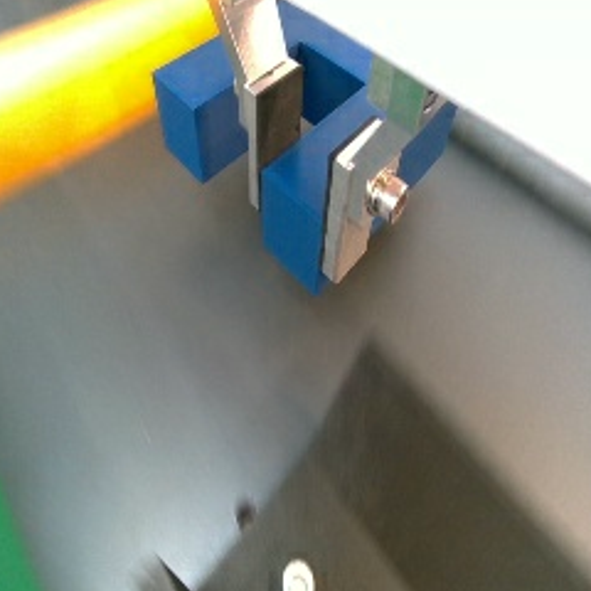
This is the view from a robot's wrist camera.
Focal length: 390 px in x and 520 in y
Seen from the camera, of the point at (x=171, y=107) and the point at (x=80, y=129) the further one is the point at (x=80, y=129).
Seen from the camera, of the point at (x=87, y=294) and the point at (x=269, y=481) the further one is the point at (x=87, y=294).
Seen from the camera, of the point at (x=38, y=72) and the point at (x=370, y=525) the further one is the point at (x=38, y=72).
The point at (x=87, y=294) lies at a distance from the point at (x=80, y=129) of about 0.090 metres.
The camera's distance to the point at (x=163, y=520) comes out to 0.134 metres.
